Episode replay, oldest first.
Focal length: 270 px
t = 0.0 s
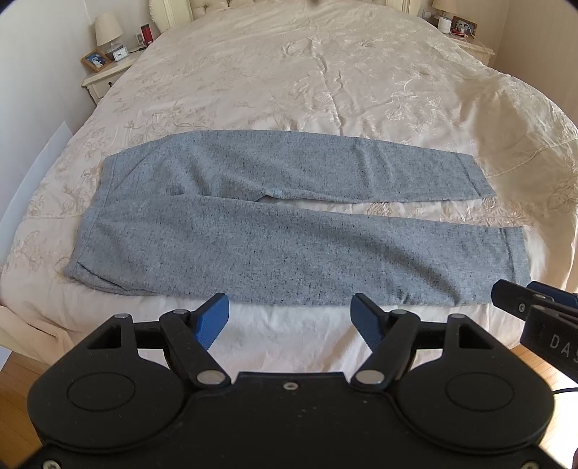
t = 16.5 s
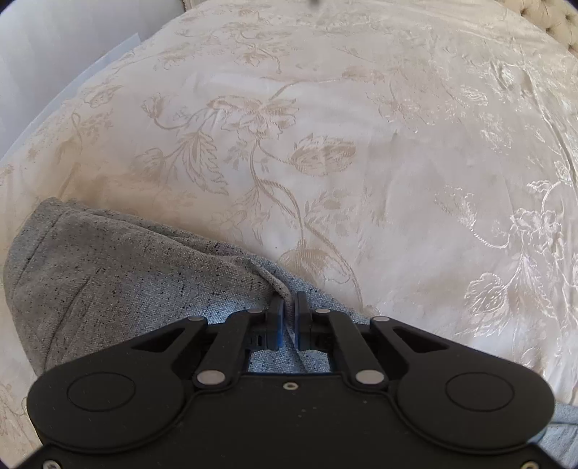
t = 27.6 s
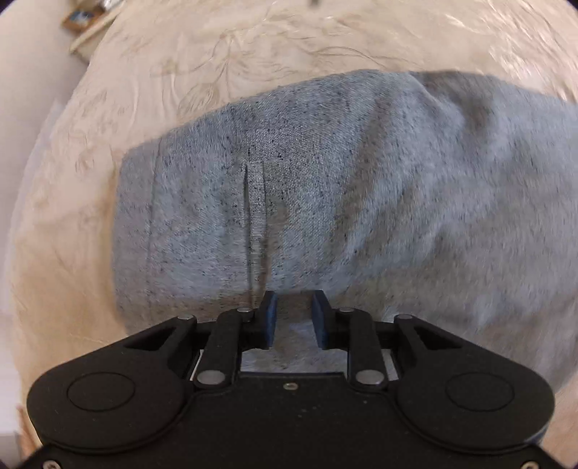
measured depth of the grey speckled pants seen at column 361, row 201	13.6 cm
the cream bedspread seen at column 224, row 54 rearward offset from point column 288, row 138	9.6 cm
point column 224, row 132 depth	14.4 cm
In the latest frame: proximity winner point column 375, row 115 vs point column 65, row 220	point column 375, row 115
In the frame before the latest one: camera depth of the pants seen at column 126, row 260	14.5 cm
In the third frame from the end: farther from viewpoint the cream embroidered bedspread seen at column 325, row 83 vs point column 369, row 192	the cream embroidered bedspread seen at column 325, row 83
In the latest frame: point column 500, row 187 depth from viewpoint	13.9 cm
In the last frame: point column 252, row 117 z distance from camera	14.3 cm
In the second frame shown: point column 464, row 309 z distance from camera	16.4 cm
